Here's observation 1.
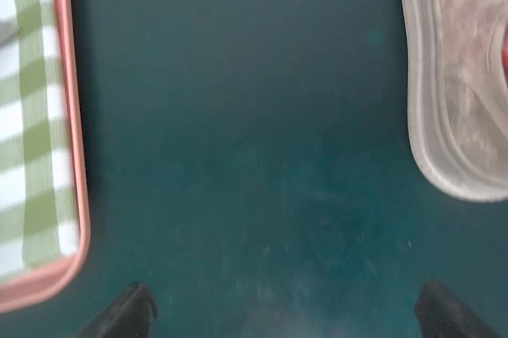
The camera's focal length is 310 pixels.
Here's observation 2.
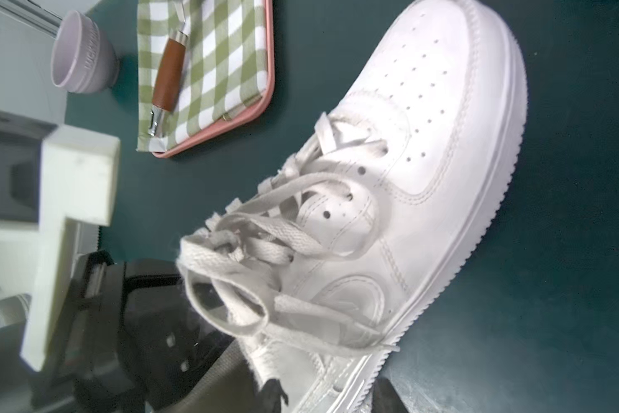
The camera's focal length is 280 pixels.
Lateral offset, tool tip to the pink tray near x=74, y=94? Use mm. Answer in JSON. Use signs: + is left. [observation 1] {"left_mm": 152}
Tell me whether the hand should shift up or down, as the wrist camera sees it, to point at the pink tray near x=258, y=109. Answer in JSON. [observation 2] {"value": "up"}
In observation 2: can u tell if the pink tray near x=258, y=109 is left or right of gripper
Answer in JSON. {"value": "left"}
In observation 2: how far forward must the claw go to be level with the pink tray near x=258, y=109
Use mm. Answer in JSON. {"value_mm": 241}
